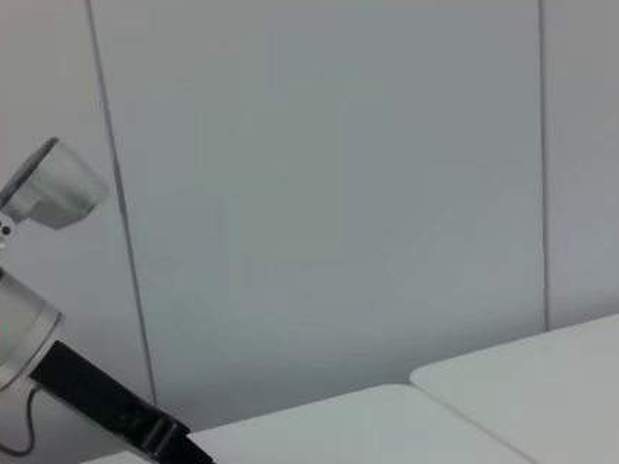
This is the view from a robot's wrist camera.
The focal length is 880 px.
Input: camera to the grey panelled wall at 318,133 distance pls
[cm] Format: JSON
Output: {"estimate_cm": 77.9}
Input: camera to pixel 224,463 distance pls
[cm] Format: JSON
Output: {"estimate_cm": 66.9}
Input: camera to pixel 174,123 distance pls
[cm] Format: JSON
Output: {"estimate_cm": 74.0}
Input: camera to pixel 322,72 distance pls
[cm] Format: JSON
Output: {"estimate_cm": 76.7}
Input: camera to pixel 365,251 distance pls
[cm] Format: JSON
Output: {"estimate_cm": 81.9}
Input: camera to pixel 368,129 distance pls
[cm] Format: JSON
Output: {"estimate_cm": 79.2}
